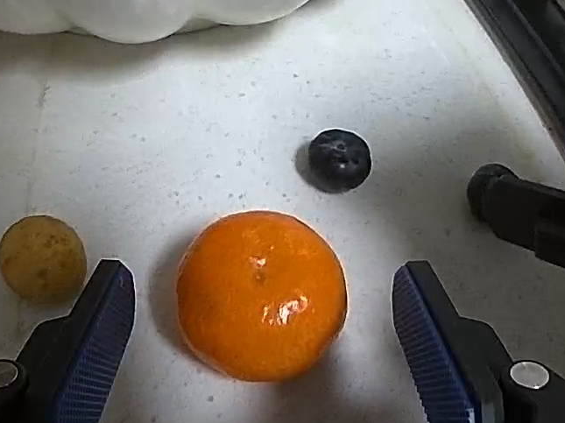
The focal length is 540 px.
If every pixel's y were replaced by height minus y, which side would the white scalloped bowl seen at (130,3) land on, right or left? -> left
Which way in the image would the orange mandarin seen at (261,293) need to slide to cover the small yellow-brown fruit seen at (42,258), left or right? -> left
If the image is rotated 180 degrees, which side of the small yellow-brown fruit seen at (42,258) does the dark blueberry end up on: right or left? -> left
If you pan a magnifier downward starting at the photo's top edge, which of the orange mandarin seen at (261,293) or the dark blueberry does it pass over first? -> the dark blueberry
After rotating the image 180 degrees, would the dark blueberry be shown lower than the orange mandarin seen at (261,293)? -> yes
